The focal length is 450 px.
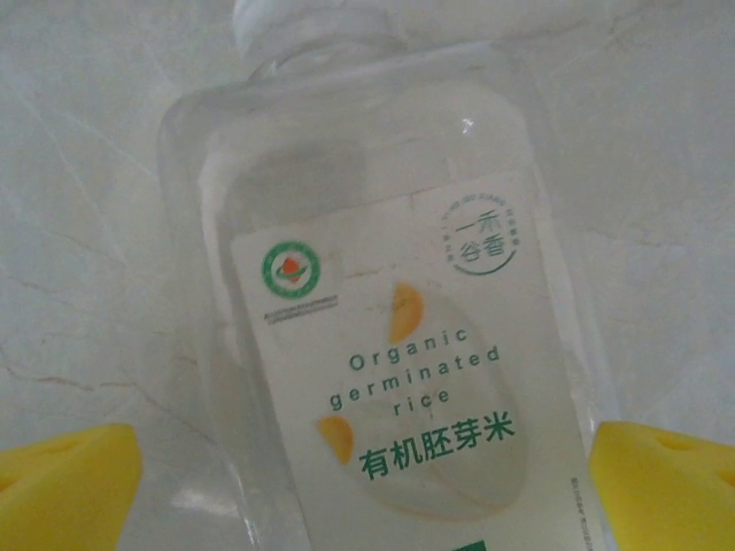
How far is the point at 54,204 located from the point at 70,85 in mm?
35

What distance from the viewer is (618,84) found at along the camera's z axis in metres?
0.147

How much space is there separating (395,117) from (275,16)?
4.7 cm

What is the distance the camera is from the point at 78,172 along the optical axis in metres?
0.132

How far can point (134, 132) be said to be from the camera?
5.24 inches

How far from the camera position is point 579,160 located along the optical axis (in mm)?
147

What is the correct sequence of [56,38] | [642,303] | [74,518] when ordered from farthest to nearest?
[642,303], [56,38], [74,518]

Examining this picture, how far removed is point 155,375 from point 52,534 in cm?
7.0

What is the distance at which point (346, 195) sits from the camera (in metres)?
0.140

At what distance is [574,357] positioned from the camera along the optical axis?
149 mm

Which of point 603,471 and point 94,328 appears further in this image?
point 94,328

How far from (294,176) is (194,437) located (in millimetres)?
86

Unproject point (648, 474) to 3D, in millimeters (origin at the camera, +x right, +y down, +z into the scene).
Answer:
(49, 34, 77)

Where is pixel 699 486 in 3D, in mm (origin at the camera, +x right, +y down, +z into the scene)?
(50, 31, 65)

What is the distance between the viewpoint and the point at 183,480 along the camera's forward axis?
13.8 centimetres

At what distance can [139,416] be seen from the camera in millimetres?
136

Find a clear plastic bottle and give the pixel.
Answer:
[379,323]

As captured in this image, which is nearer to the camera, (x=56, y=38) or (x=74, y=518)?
(x=74, y=518)
